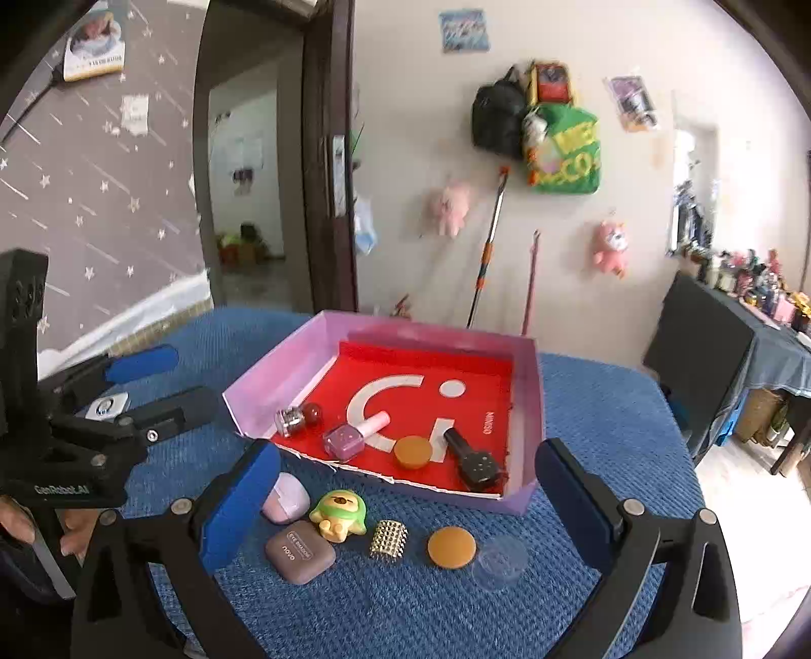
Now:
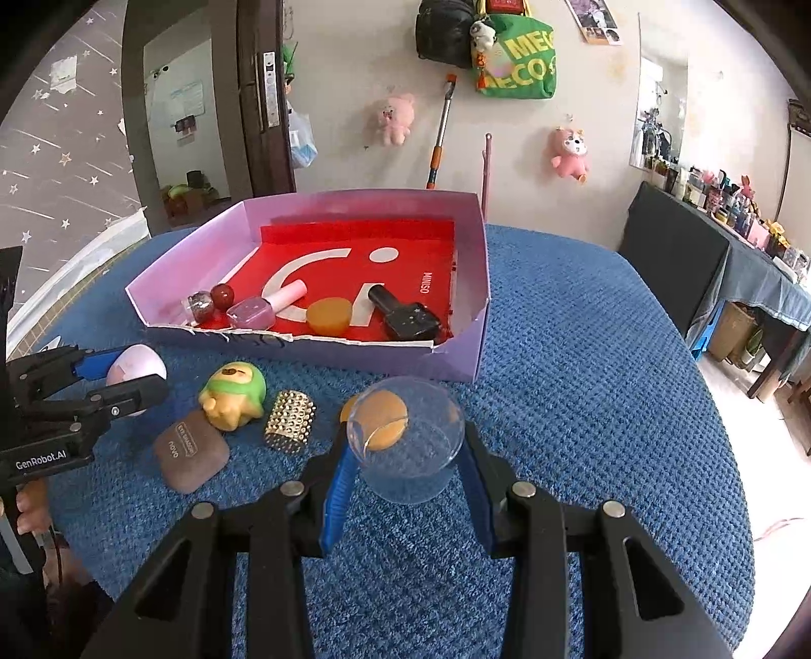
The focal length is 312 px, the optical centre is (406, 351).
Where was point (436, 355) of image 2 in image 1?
[500, 502]
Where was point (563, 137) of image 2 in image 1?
[605, 232]
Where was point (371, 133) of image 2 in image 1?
[427, 221]
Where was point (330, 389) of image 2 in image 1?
[415, 515]
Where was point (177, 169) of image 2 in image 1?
[232, 219]
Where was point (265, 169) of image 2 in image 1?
[327, 249]
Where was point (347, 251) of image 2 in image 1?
[420, 380]
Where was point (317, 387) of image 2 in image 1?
[404, 512]
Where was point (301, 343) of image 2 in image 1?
[399, 485]
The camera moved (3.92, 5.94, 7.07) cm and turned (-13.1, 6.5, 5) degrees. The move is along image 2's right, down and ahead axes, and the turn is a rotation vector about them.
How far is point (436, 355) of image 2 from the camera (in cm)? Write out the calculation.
In image 1: (500, 502)
Lens distortion: too large to triangulate
Estimated depth: about 18.2 cm
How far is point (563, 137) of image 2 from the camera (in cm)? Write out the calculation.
In image 1: (605, 232)
Lens distortion: too large to triangulate
Estimated depth: about 92.5 cm
